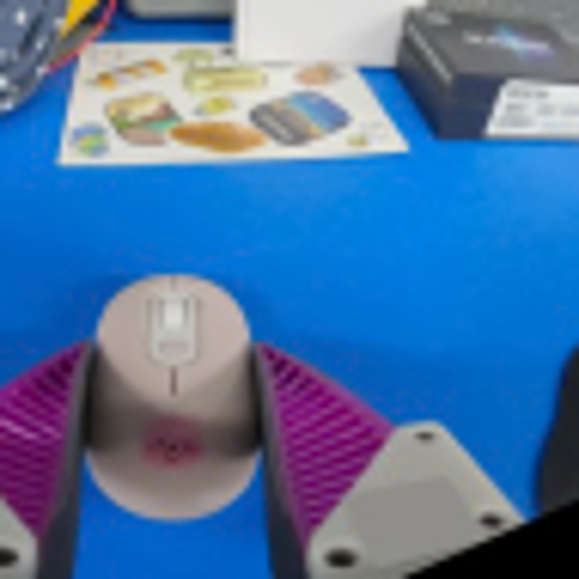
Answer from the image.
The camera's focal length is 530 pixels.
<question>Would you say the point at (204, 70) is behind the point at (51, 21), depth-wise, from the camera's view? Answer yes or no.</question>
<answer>Yes</answer>
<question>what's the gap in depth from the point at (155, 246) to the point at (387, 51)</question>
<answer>Close to 13.1 centimetres.</answer>
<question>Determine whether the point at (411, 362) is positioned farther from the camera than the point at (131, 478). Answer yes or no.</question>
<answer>Yes</answer>
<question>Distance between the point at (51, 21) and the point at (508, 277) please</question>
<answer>About 31.2 centimetres apart.</answer>
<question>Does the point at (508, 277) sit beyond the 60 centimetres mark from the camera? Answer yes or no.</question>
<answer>No</answer>
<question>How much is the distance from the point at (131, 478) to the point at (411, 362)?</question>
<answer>Close to 13.2 centimetres.</answer>
